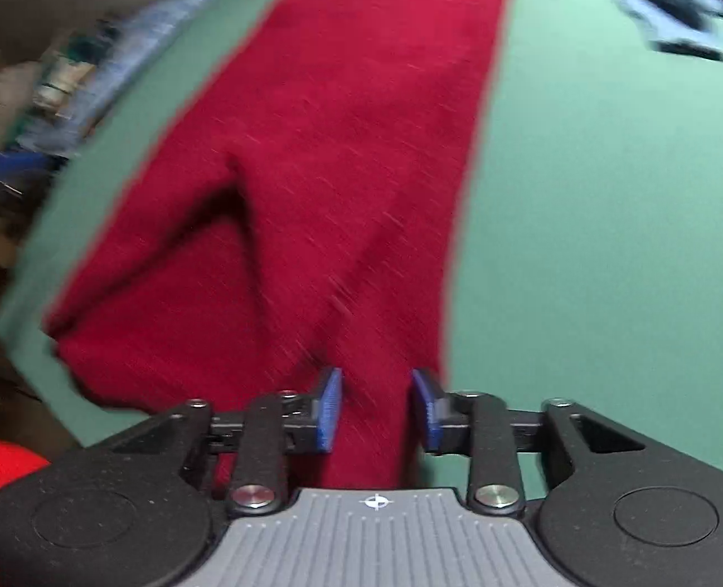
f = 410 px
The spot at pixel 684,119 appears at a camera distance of 19.5 cm.
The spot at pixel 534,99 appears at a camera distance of 23.8 cm.
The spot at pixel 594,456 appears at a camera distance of 6.2 cm.
